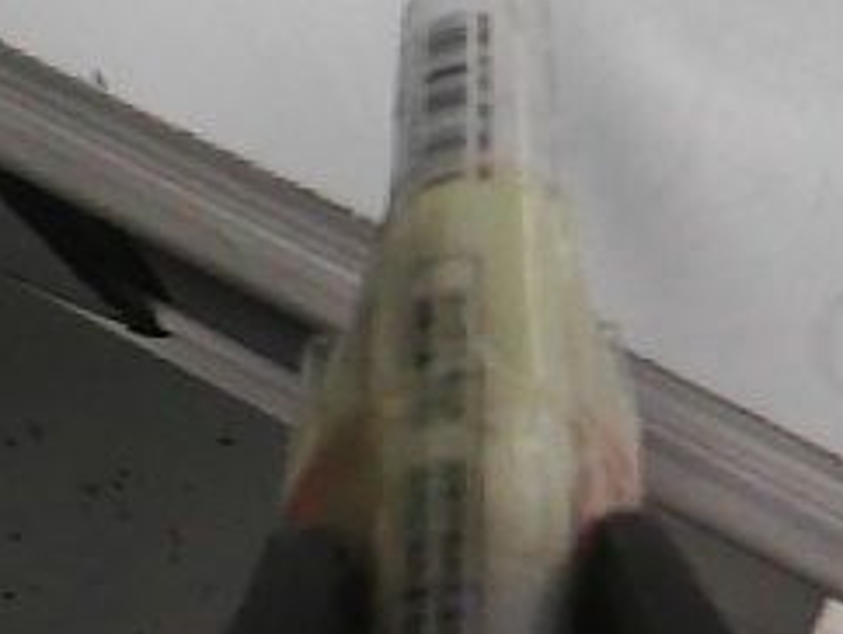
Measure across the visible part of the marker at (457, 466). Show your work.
Real size ≈ 2.6 cm
Endpoints: (290, 466), (639, 466)
Size in pixels = 639 − 290 = 349 px
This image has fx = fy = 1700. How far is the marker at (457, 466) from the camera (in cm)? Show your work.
Depth = focal length × real size ÷ size in pixels = 1700 × 2.6 ÷ 349 = 12.7 cm
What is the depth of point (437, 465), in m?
0.114
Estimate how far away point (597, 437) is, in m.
0.124
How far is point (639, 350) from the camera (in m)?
0.247
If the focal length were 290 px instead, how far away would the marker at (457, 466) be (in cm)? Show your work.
Depth = focal length × real size ÷ size in pixels = 290 × 2.6 ÷ 349 = 2.2 cm
